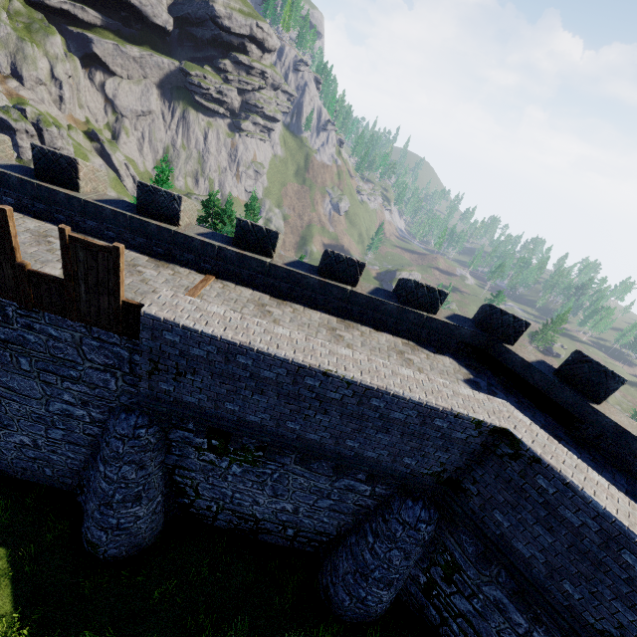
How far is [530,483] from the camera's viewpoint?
6809 millimetres

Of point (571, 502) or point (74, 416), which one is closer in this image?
point (571, 502)

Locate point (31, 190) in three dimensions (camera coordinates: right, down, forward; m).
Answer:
(-8.39, -3.74, 9.30)

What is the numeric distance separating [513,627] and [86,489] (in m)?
12.8

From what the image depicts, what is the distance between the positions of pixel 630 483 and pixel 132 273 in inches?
577

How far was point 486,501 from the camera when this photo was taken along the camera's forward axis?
7.59 m

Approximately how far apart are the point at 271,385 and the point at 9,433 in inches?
356

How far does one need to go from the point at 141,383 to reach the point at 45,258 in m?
4.34

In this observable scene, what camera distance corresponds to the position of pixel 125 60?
2581 inches

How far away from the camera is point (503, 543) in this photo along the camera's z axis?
743 cm

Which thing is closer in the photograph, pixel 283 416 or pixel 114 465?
pixel 283 416

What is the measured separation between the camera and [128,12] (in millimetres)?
64438

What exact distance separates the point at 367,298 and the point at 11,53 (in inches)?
3182

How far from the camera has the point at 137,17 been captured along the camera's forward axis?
6469 cm

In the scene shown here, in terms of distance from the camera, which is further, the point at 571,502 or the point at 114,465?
the point at 114,465

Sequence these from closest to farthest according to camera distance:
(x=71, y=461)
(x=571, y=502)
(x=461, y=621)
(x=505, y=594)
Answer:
(x=571, y=502) < (x=505, y=594) < (x=461, y=621) < (x=71, y=461)

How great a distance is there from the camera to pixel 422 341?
11047 mm

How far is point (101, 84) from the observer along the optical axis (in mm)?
65812

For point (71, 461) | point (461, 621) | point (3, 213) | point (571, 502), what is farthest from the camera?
point (71, 461)

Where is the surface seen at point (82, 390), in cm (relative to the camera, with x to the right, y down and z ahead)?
(-624, 190, 841)

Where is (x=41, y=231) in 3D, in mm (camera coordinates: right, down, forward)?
(-7962, -2502, 9148)

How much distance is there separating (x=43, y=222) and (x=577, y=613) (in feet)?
54.1

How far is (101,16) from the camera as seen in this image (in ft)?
208
